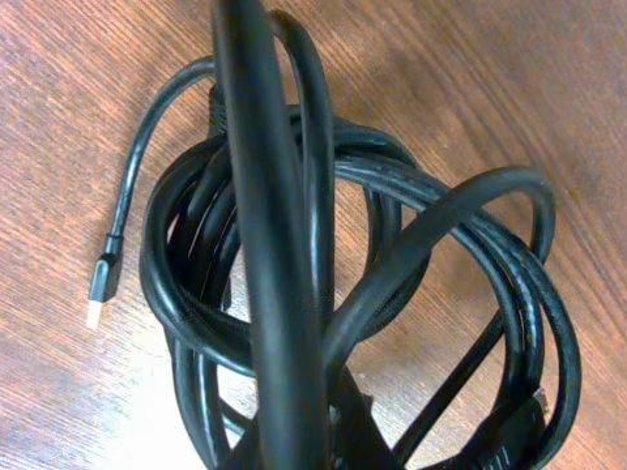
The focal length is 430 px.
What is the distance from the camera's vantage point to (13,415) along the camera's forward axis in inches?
7.91

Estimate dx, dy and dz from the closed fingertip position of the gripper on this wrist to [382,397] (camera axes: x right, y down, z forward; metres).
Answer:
(0.040, 0.065, 0.160)

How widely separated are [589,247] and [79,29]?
29.6 cm

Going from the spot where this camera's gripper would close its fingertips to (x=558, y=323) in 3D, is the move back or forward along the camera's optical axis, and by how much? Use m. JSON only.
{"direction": "forward", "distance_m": 0.026}

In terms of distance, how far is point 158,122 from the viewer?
180 mm

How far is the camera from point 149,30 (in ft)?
0.56

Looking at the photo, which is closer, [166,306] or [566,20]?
[166,306]

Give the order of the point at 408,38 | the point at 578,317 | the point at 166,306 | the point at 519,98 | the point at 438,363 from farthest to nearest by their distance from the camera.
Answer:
1. the point at 578,317
2. the point at 438,363
3. the point at 519,98
4. the point at 408,38
5. the point at 166,306

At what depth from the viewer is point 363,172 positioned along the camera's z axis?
0.405 ft

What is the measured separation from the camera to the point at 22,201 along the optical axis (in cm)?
17.6

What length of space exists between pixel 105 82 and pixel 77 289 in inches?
3.57

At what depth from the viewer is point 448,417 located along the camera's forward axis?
0.28 m

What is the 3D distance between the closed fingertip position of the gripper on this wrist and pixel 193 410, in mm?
46

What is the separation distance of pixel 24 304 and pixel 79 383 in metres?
0.05

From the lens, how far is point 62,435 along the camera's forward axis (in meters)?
0.21

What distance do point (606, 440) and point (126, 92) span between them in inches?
16.11

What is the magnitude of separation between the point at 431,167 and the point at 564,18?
0.336ft

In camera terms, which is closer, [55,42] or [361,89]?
[55,42]

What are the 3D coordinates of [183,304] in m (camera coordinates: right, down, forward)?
(-0.033, 0.018, 0.108)

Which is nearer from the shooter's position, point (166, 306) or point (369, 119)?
point (166, 306)

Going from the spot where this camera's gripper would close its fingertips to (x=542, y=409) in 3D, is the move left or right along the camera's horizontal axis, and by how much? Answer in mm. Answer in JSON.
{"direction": "right", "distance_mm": 70}

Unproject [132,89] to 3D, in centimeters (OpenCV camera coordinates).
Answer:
(-7.4, -5.9, 17.4)

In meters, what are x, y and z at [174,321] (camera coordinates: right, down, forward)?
(-0.035, 0.022, 0.107)

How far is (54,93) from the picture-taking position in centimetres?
16.7

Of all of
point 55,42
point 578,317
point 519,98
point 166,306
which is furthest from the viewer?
point 578,317

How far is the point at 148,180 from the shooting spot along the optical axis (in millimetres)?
186
